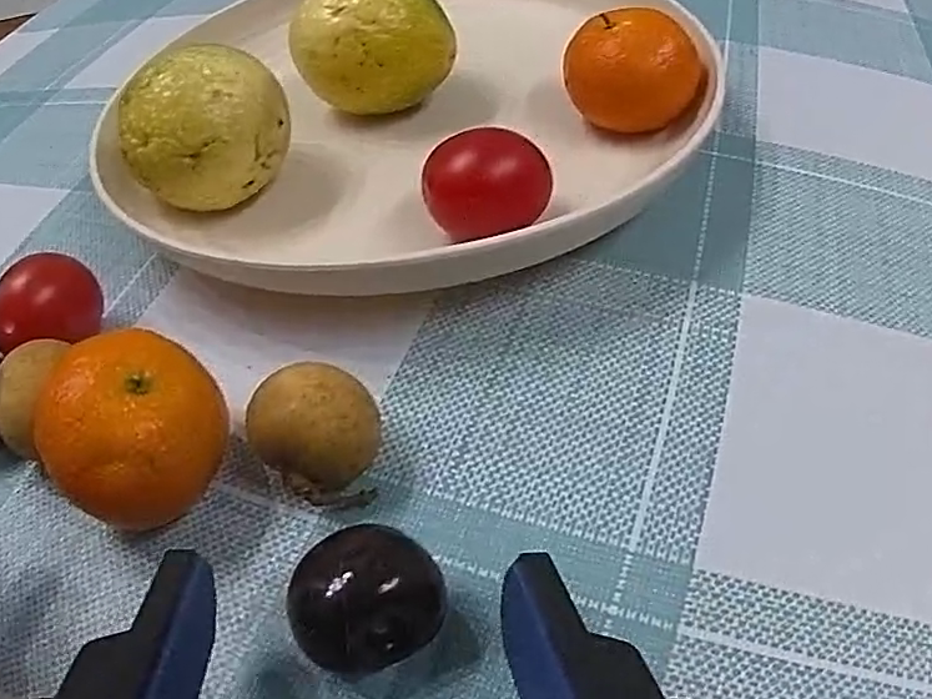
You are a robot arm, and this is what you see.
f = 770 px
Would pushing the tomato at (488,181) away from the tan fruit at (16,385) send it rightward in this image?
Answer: yes
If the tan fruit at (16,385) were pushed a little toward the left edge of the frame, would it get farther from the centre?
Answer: yes
